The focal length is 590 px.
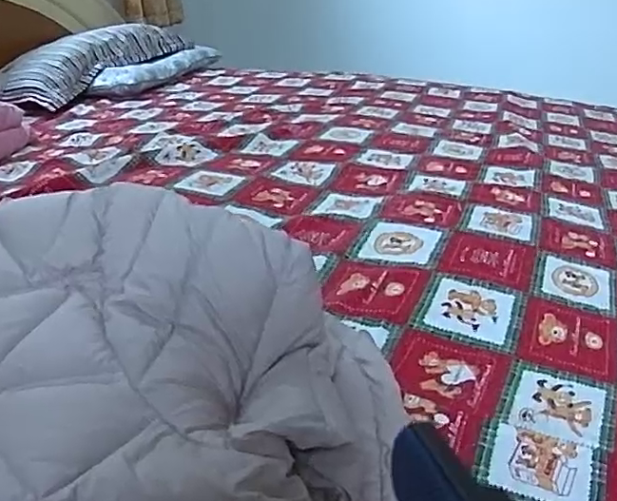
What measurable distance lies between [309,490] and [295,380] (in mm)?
56

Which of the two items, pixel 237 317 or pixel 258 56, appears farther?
pixel 258 56

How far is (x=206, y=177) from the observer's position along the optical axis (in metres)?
0.80

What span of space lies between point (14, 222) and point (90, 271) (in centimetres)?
8.0

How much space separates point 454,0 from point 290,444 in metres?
2.22

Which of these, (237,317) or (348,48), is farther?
(348,48)

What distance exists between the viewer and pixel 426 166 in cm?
86.2

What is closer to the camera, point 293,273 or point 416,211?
point 293,273

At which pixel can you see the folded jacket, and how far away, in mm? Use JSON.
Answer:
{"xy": [136, 456], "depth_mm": 219}

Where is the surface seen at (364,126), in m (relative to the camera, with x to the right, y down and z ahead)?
(0.106, -0.221, 1.037)

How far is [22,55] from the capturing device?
148.6cm

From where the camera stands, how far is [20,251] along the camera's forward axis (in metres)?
0.33

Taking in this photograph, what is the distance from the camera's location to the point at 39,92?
1.21 m

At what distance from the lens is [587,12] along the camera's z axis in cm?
192.1

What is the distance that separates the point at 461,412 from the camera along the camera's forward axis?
40.3cm

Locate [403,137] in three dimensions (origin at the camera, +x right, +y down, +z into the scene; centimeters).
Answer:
(16.8, -19.2, 98.5)

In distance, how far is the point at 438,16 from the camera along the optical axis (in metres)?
2.14

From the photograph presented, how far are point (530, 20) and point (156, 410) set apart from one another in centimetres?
222.8
